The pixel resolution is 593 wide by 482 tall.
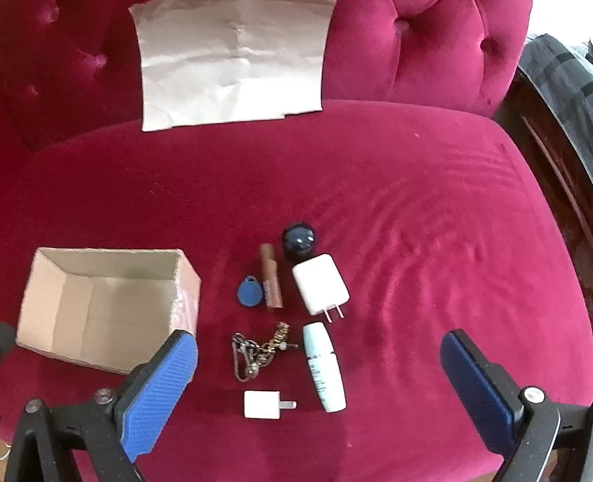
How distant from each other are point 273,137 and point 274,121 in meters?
0.040

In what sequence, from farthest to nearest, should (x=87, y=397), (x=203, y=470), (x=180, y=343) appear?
(x=87, y=397) → (x=203, y=470) → (x=180, y=343)

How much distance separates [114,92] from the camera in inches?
17.05

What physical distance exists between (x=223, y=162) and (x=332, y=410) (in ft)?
1.128

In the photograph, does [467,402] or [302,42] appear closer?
[467,402]

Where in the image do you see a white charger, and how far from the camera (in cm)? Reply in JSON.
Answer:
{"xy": [321, 290], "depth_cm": 29.6}

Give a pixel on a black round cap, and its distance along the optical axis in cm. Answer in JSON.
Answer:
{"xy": [298, 239], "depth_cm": 30.8}

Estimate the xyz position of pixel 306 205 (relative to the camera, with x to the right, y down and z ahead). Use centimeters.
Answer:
(1.2, -4.4, 37.1)

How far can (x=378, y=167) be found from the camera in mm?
402

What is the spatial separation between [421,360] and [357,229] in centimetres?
17.1

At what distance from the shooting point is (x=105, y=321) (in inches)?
11.52

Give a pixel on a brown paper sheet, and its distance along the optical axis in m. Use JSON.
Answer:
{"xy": [234, 55], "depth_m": 0.412}

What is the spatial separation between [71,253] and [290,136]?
0.341 meters

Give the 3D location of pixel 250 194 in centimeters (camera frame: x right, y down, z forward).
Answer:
(-6.0, -6.0, 38.0)

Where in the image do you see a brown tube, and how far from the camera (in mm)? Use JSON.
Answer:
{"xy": [270, 277], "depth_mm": 313}

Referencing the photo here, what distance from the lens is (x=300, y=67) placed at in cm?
44.0

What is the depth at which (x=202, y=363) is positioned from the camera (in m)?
0.282

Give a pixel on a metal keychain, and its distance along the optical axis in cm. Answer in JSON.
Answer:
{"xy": [258, 350], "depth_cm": 28.8}

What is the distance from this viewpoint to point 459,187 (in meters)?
0.390

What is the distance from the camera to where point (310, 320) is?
305 millimetres

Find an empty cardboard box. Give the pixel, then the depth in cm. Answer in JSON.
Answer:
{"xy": [109, 307], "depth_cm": 30.1}

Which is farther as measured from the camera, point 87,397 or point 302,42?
point 302,42

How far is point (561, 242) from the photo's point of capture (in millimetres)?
354
